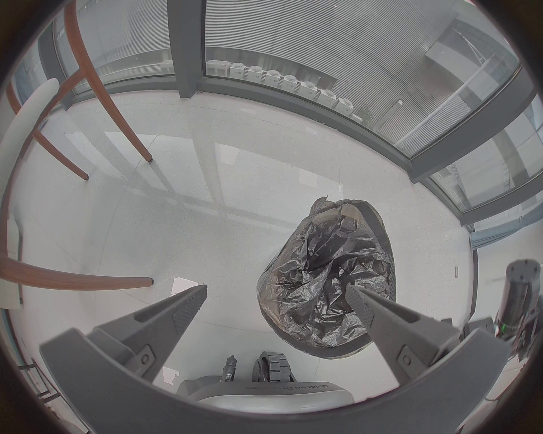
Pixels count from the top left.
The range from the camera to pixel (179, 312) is 2.4 inches.
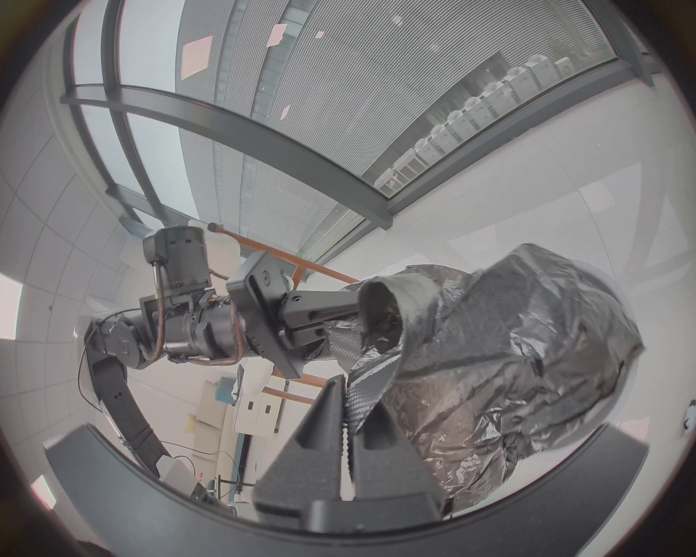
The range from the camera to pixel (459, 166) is 23.2 inches.
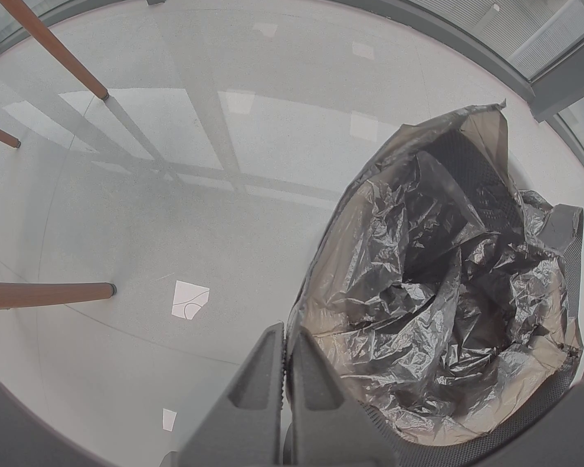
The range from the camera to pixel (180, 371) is 11.3 inches.
